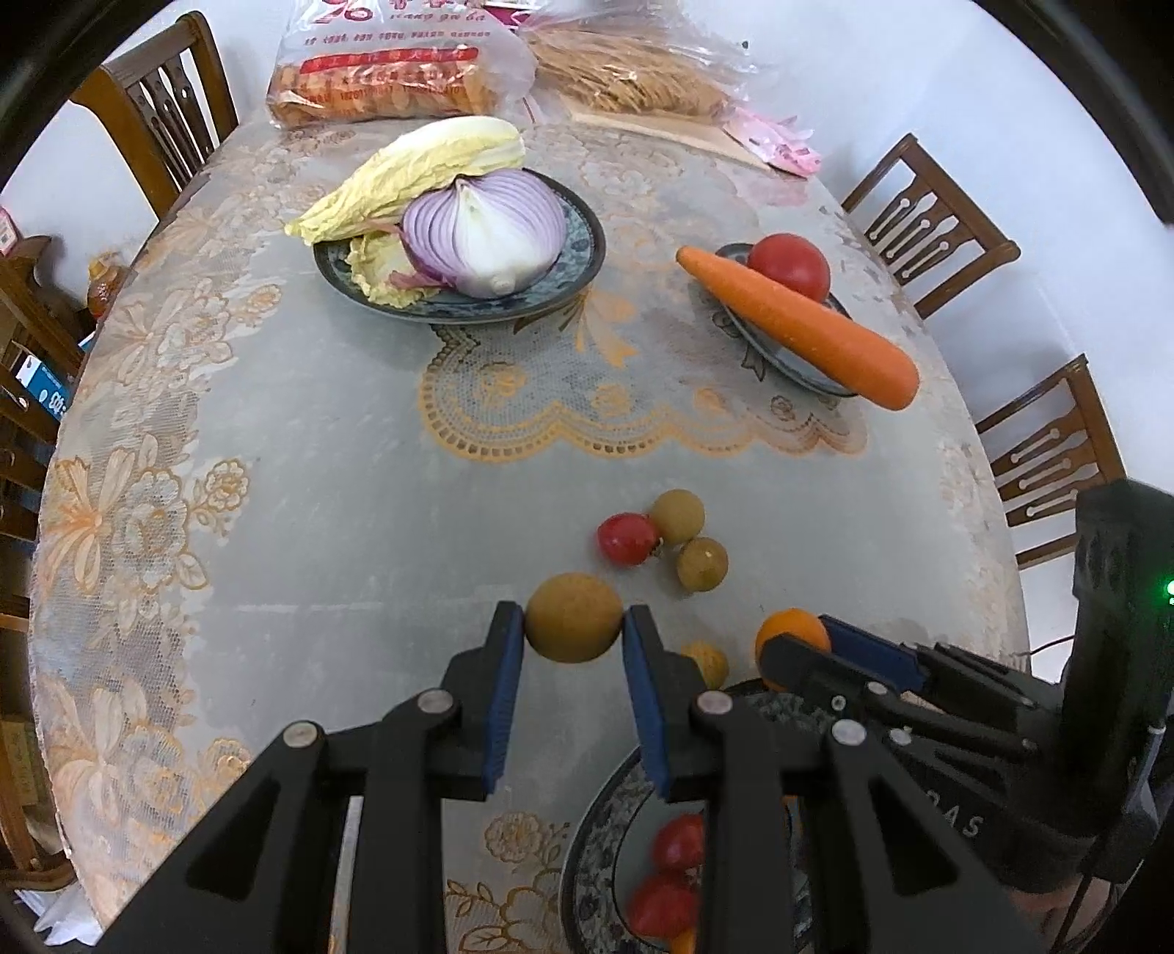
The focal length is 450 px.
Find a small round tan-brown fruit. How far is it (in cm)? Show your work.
Position in the image: (572, 614)
Edge pixels: (525, 617), (621, 617)
Apparent size = 621 − 525 = 96 px
Actual size ≈ 2.5 cm
Distance from the camera = focal length × actual size ÷ apparent size = 450 × 2.5 ÷ 96 = 11.7 cm
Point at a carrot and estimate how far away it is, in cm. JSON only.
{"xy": [853, 356], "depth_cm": 22.6}
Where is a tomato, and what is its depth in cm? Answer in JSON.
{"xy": [784, 256], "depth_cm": 24.9}
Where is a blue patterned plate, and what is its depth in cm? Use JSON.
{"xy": [580, 260], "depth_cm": 24.3}
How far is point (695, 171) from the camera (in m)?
0.370
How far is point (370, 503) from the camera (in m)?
0.178
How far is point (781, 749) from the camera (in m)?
0.068
